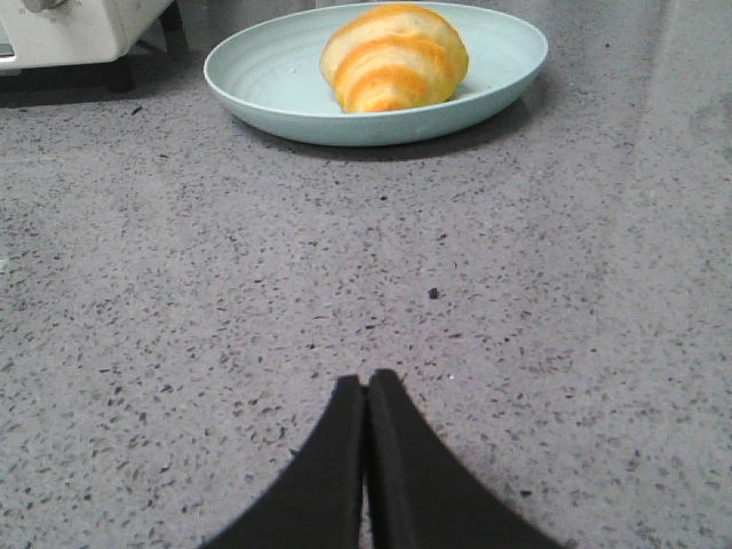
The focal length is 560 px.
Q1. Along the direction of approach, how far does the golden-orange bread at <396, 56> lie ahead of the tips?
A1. Around 20.9 centimetres forward.

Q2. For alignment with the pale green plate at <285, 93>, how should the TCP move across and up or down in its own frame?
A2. It's 5.0 centimetres left and 4.7 centimetres up in the gripper's frame.

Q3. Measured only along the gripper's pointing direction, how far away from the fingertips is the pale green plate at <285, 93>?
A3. Around 26.9 centimetres forward.

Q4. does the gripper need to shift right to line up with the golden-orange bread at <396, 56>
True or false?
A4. true

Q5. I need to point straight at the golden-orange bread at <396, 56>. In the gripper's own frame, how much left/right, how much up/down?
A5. Shift 1.6 centimetres right and 6.9 centimetres up.

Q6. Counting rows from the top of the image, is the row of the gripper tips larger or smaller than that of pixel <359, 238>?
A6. The row number is larger for the gripper tips.

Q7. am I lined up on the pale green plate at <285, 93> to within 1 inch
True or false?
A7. false

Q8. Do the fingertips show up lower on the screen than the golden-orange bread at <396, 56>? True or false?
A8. True.

